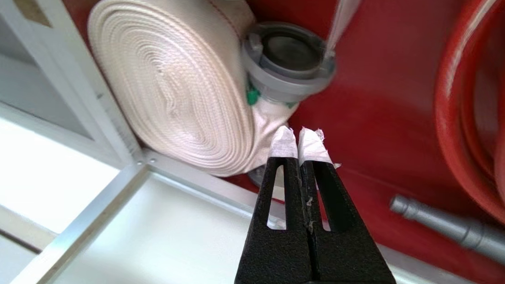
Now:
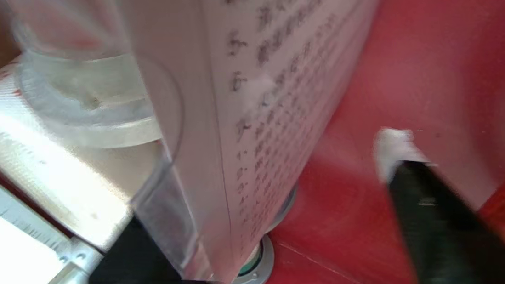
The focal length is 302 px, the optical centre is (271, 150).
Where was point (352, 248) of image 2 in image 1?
[368, 141]
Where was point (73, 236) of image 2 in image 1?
[144, 147]
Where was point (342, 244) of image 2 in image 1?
[360, 138]
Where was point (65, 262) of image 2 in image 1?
[141, 165]
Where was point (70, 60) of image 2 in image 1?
out of view
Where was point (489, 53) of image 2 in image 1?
out of view
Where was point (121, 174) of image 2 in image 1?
[218, 46]
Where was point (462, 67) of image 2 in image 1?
out of view
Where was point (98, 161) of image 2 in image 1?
[205, 34]
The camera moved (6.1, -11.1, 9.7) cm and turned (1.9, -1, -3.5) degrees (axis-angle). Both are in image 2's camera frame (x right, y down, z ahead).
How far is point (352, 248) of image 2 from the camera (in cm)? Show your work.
In image 1: (368, 141)
Lens distortion: small
Corrected for the turn = (368, 141) rotated by (-1.9, 1, 3.5) degrees = (374, 157)
Shift in y = 157 − 248 = -91 px
Pixels from centre = 157 − 150 = 7 px
Depth = (focal length × move down − pixels from centre × move ahead) / shift = (302 × (-11.1) − 7 × 9.7) / (-91) = (-3352.2 − 67.9) / (-91) = -3420.1 / (-91) = 37.6 cm
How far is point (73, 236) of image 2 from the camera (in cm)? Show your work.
In image 1: (144, 147)
Lens distortion: small
Corrected for the turn = (144, 147) rotated by (-1.9, 1, 3.5) degrees = (150, 149)
Shift in y = 149 − 236 = -87 px
Pixels from centre = 149 − 150 = -1 px
Depth = (focal length × move down − pixels from centre × move ahead) / shift = (302 × (-11.1) − (-1) × 9.7) / (-87) = (-3352.2 − (-9.7)) / (-87) = -3342.5 / (-87) = 38.4 cm
